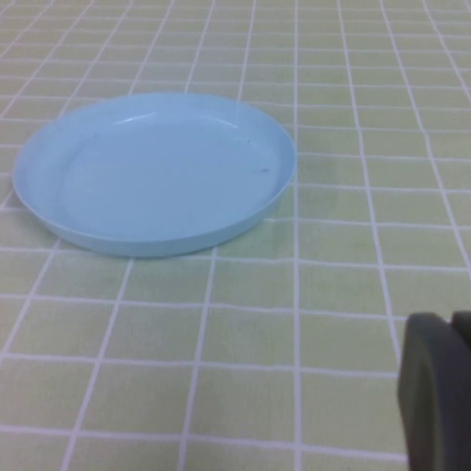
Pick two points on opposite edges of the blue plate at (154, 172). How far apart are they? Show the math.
True size ~ 18.8 cm
Edge pixels: (13, 175), (292, 175)
Size in pixels = 292 - 13 = 279 px
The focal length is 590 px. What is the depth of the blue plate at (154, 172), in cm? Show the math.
Depth = focal length * true size / size in pixels = 590 * 18.8 / 279 = 39.8 cm
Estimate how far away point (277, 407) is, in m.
0.278
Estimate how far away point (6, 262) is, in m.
0.360
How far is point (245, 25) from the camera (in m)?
0.670
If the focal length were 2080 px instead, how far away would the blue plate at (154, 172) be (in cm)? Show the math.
Depth = focal length * true size / size in pixels = 2080 * 18.8 / 279 = 140.2 cm
